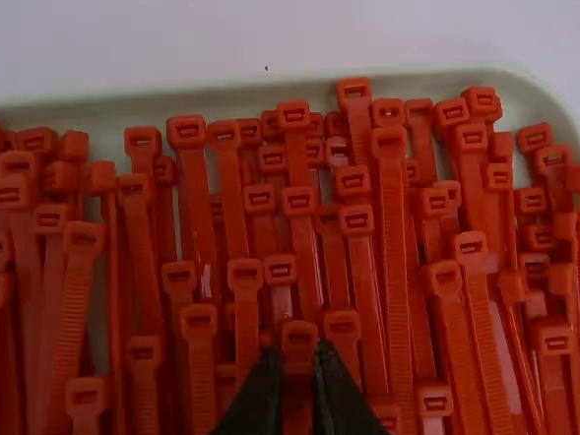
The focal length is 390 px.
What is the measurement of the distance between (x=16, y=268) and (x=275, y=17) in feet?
0.356

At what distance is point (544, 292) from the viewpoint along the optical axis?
4.25 inches

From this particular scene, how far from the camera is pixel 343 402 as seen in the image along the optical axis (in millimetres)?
64

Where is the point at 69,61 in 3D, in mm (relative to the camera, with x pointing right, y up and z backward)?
(-68, 48, -120)

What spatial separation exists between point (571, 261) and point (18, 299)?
0.500ft

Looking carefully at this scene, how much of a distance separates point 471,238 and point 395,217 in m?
0.022

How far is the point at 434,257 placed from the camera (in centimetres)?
10.6

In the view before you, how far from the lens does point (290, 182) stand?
11.1cm

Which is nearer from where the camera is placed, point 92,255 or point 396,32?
point 92,255

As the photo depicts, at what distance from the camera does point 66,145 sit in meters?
0.106

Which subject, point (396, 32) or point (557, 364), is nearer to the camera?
point (557, 364)

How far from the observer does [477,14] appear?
0.138 m

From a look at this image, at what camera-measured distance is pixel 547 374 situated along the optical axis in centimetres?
10.4

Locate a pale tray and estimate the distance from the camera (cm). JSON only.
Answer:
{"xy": [102, 116], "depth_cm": 11.1}

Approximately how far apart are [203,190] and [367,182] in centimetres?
4.5

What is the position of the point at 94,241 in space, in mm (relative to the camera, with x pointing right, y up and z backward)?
(-51, -6, -100)

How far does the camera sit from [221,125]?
0.361ft
